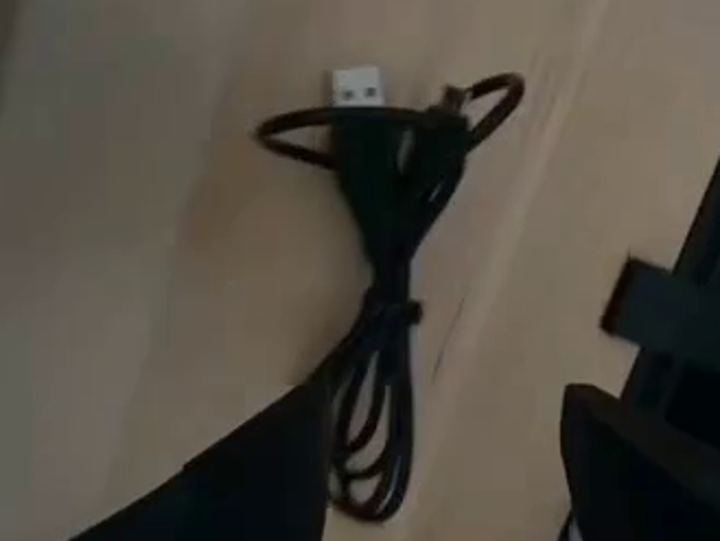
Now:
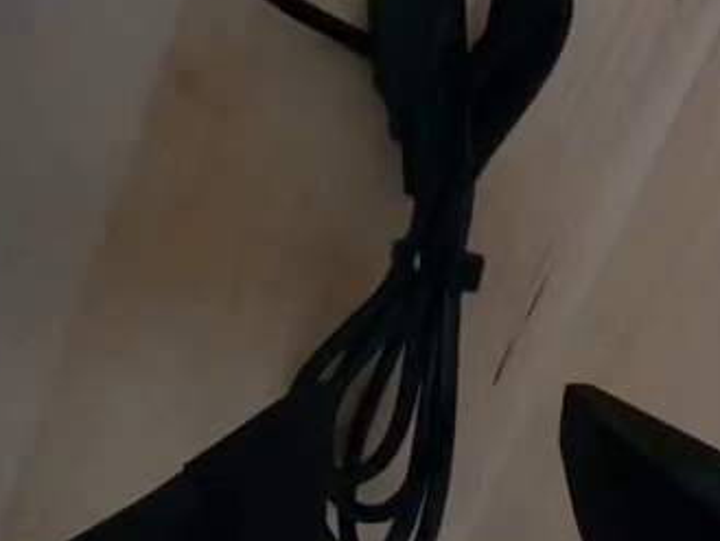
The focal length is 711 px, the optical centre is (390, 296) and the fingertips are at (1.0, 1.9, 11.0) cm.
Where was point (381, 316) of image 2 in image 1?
[359, 344]
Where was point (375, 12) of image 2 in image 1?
[338, 146]
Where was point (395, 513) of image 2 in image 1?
[377, 475]
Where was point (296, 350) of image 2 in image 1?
[297, 367]
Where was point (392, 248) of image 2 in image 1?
[361, 298]
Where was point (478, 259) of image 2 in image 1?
[418, 304]
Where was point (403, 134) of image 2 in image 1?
[364, 227]
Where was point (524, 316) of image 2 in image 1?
[449, 329]
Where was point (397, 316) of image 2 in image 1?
[366, 347]
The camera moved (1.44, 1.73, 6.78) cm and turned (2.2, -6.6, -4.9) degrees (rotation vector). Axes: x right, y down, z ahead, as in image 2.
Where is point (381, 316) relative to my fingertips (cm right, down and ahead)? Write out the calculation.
Match in image 1: (359, 344)
Lens distortion: small
Without the rotation = (359, 344) rotated by (-2.2, 6.6, 4.9) degrees = (436, 372)
Parallax in y = 372 - 316 = 56 px
Pixels from centre = 372 - 296 = 76 px
Depth = (focal length · move down - pixels from centre · move ahead) / parallax = (711 · 1.73 - 76 · 6.78) / 56 = (1230.03 - 515.28) / 56 = 714.75 / 56 = 12.8 cm
Right of the camera = (x - centre x) · depth / focal length = (381 - 390) · 12.8 / 711 = -0.2 cm
Down from the camera = (y - centre y) · depth / focal length = (316 - 296) · 12.8 / 711 = 0.4 cm
Offset = (right, down, depth) - fingertips = (-0.2, 0.4, 12.8) - (1.0, 1.9, 11.0) = (-1.2, -1.5, 1.8) cm
If I closed now, would that point be between the fingertips? no
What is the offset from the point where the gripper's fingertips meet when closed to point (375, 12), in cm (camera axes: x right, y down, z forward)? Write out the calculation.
Match in image 1: (338, 146)
Lens distortion: small
Without the rotation = (338, 146) rotated by (-2.2, 6.6, 4.9) degrees = (432, 174)
Parallax in y = 174 - 12 = 162 px
Pixels from centre = 174 - 296 = -122 px
Depth = (focal length · move down - pixels from centre · move ahead) / parallax = (711 · 1.73 - (-122) · 6.78) / 162 = (1230.03 - (-827.16)) / 162 = 2057.19 / 162 = 12.7 cm
Right of the camera = (x - centre x) · depth / focal length = (375 - 390) · 12.7 / 711 = -0.3 cm
Down from the camera = (y - centre y) · depth / focal length = (12 - 296) · 12.7 / 711 = -5.1 cm
Offset = (right, down, depth) - fingertips = (-0.3, -5.1, 12.7) - (1.0, 1.9, 11.0) = (-1.3, -7.0, 1.7) cm
If I closed now, would that point be between the fingertips? no
